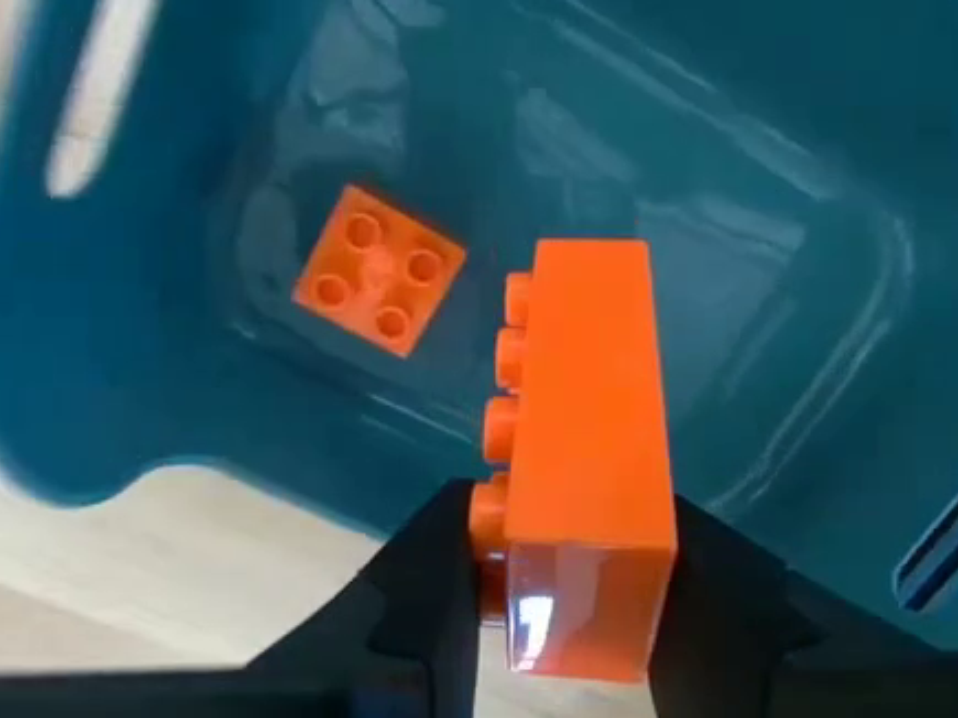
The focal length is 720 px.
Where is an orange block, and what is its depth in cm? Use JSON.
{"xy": [384, 263], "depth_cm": 16.9}
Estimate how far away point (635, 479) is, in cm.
8.1
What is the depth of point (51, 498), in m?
0.126
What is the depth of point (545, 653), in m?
0.088
